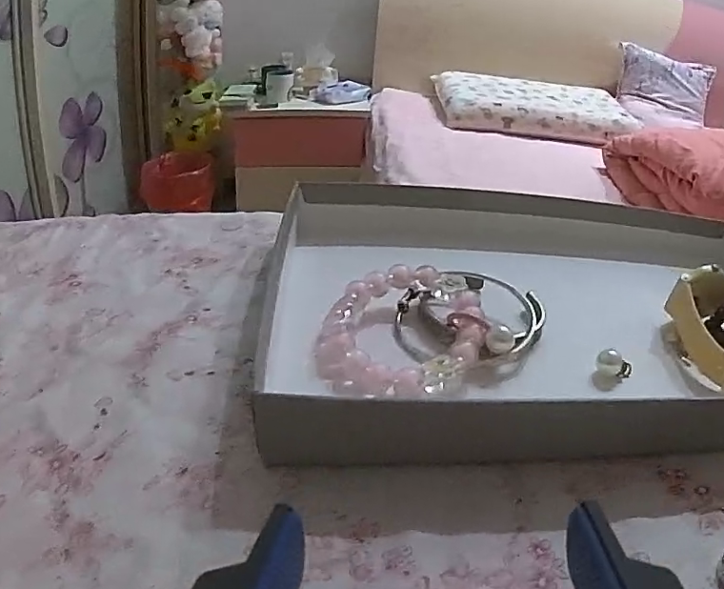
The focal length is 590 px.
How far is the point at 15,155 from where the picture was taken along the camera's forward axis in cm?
125.1

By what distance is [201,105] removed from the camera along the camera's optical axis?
189.3 centimetres

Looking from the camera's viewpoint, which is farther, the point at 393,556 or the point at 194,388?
the point at 194,388

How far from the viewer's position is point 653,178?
4.187 feet

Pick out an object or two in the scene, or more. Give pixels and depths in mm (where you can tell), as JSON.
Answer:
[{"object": "silver bangle", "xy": [514, 325]}, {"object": "bed", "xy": [514, 163], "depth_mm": 1479}, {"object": "pink bead bracelet", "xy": [369, 339]}, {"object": "single pearl charm", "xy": [610, 365], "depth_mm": 259}]

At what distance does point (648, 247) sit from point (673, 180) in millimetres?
946

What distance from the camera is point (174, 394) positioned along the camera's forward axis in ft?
0.798

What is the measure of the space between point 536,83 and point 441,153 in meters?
0.722

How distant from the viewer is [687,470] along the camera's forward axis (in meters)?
0.210

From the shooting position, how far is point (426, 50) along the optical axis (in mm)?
1988

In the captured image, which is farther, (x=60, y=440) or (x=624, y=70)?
(x=624, y=70)

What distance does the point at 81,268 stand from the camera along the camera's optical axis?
33.9 cm

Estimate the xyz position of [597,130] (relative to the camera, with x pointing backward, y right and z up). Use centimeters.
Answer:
(-169.3, 72.1, 53.7)

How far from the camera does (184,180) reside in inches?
72.10

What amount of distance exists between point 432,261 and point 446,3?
6.162 feet

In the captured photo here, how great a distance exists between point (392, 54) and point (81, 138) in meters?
1.090

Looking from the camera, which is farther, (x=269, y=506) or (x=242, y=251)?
(x=242, y=251)

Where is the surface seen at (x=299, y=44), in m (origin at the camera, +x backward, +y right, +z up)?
(-2.025, -0.249, 0.926)
